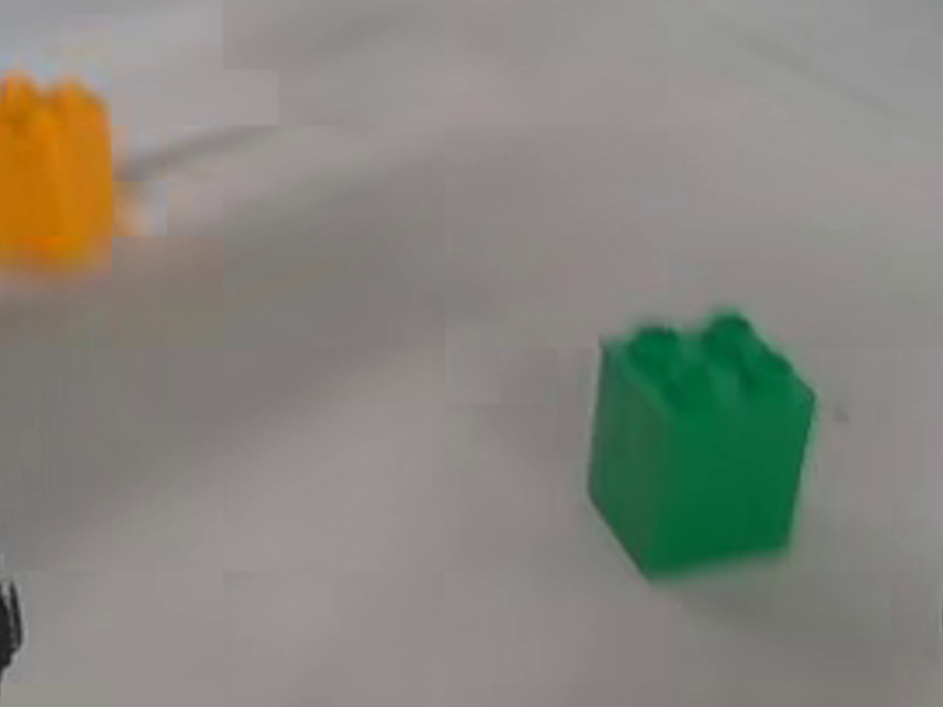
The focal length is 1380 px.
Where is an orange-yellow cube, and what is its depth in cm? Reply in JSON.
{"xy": [33, 148], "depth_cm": 35.9}
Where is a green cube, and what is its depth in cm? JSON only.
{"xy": [704, 419], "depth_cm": 25.3}
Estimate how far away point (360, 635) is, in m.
0.260
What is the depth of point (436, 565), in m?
0.277
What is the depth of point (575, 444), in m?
0.312
